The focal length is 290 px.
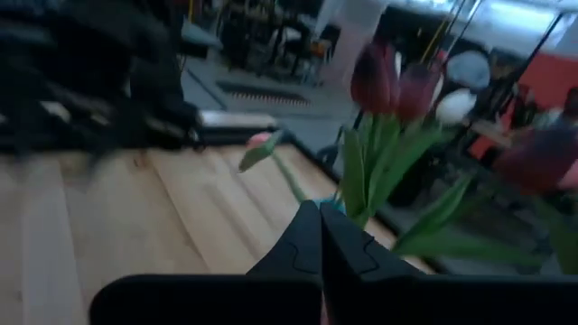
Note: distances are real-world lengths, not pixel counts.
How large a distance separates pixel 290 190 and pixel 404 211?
2.189 meters

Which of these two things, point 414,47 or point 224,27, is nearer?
point 414,47

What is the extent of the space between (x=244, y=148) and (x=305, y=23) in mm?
4797

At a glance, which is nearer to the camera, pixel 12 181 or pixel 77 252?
pixel 77 252

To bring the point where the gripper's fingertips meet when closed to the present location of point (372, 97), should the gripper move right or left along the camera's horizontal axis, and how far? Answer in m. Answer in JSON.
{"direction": "right", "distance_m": 0.043}

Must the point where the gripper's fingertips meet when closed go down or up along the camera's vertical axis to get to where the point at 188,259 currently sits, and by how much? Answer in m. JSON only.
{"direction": "down", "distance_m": 0.110}

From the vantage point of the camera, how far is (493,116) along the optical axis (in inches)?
115.77

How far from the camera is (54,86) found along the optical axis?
9.19 inches

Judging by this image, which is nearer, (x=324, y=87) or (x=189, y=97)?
(x=189, y=97)

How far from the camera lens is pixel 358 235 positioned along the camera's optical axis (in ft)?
0.254

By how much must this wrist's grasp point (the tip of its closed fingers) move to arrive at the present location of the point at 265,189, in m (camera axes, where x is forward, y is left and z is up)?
(0.489, 0.065, -0.032)

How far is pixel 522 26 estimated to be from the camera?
3397 mm

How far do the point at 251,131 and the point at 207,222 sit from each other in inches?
14.67

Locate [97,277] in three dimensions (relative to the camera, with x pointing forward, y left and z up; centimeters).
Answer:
(33.3, 22.3, -13.0)

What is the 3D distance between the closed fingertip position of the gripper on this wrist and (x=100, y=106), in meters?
0.227

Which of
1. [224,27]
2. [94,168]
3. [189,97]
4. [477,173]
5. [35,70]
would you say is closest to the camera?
[35,70]

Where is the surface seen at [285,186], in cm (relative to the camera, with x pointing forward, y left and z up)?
(63.1, 1.3, -4.7)

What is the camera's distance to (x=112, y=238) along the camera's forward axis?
0.383 metres

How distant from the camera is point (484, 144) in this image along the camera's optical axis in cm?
301.8

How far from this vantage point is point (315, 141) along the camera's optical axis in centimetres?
324.8

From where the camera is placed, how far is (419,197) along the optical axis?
2.831 metres

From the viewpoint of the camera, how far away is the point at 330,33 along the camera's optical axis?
5164 mm

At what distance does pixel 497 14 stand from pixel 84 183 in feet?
15.308

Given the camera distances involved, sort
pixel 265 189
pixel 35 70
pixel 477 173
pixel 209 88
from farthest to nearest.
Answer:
pixel 209 88, pixel 477 173, pixel 265 189, pixel 35 70

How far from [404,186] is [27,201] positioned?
2494mm

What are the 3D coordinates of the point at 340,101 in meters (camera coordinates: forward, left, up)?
(5.031, -0.826, 1.075)

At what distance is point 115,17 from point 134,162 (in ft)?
1.173
